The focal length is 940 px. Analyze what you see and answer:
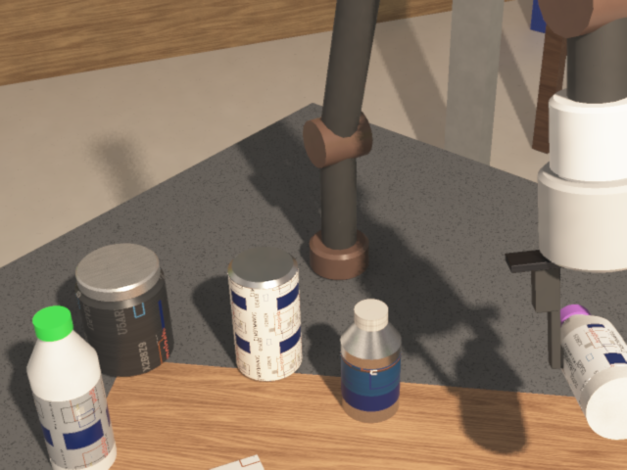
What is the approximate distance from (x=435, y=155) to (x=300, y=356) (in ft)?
1.533

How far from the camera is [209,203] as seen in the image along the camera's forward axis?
1205 millimetres

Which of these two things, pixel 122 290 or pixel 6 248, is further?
pixel 6 248

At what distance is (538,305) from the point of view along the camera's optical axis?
680 mm

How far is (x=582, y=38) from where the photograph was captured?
596 mm

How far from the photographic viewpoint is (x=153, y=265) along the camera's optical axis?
0.901 meters

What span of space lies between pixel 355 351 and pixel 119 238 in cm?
42.6

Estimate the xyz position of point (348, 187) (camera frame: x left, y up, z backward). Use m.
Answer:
(-0.037, 0.051, -1.005)

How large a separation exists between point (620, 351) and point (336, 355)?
13.55 inches

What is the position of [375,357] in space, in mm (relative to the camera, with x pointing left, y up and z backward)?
(-55, -109, -828)

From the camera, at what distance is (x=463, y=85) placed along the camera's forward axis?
101.92 inches

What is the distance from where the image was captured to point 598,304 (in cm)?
101.0

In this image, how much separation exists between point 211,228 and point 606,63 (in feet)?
2.126

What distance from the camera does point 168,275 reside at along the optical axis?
107.5cm

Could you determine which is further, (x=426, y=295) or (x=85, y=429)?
(x=426, y=295)

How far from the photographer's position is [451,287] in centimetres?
104.2

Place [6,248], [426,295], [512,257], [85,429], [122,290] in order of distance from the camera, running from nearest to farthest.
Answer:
[512,257] → [85,429] → [122,290] → [426,295] → [6,248]
